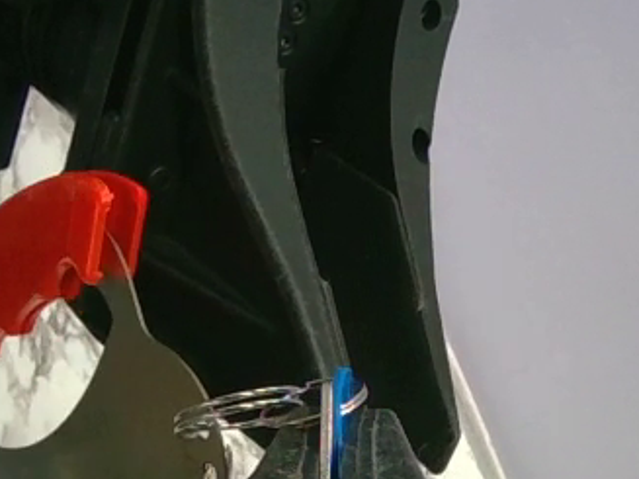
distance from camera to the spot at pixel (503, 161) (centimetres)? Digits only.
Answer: 85.6
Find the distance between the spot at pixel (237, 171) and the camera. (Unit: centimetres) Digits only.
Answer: 17.4
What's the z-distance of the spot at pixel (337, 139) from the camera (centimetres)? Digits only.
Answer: 22.1
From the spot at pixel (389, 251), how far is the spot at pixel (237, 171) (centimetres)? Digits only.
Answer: 4.9
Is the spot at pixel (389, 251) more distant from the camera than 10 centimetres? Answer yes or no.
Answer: Yes
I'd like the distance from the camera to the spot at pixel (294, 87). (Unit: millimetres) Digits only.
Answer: 217
